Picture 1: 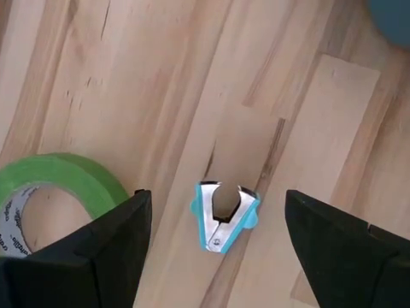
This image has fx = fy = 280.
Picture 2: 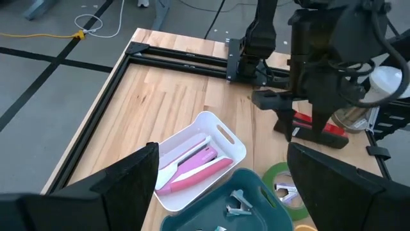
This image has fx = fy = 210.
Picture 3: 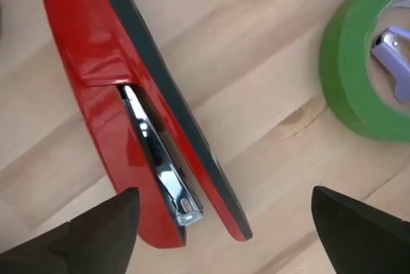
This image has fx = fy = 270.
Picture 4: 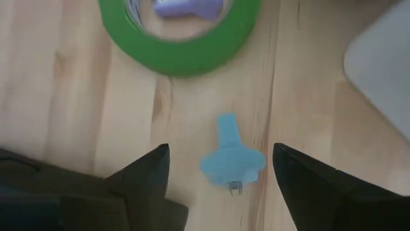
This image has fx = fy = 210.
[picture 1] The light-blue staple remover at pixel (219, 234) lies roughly ninety-eight millimetres from the fingertips.
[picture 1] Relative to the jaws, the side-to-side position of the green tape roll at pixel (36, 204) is one hundred forty-four millimetres to the left.
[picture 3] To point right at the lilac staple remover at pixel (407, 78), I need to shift one hundred thirty-three millimetres to the right and thirty-nine millimetres up.
